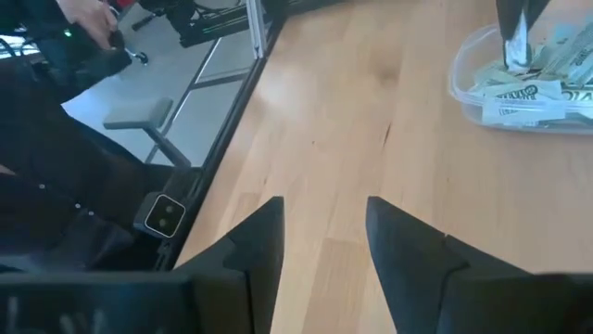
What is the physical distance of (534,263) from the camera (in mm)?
201

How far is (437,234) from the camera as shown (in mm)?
75

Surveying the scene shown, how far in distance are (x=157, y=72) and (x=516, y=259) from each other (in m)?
3.067

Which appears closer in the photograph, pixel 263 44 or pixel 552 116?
pixel 552 116

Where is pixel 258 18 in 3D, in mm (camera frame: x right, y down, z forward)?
(-64, -256, 521)

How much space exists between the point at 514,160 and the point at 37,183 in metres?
0.770

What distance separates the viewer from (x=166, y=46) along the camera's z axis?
10.004ft

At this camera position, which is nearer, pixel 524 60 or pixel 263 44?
pixel 524 60

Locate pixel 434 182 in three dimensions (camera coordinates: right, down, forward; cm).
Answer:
(12.3, 1.5, 26.5)

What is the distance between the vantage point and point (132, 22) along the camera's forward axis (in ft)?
11.860

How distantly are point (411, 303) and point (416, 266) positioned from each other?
0.010 m

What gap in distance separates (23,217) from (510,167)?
791 millimetres

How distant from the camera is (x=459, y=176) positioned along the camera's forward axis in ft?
0.845

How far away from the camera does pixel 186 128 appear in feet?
6.683

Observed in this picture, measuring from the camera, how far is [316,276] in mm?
266

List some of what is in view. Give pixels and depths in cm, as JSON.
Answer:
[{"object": "bin", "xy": [528, 83], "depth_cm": 23.9}]

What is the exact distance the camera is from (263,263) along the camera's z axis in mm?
72

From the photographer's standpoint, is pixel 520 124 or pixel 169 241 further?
pixel 169 241
